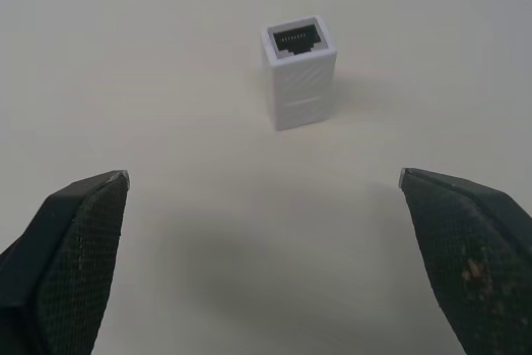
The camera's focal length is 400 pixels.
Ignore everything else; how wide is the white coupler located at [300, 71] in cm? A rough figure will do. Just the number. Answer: 2
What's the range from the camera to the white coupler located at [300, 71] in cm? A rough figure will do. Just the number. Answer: 13
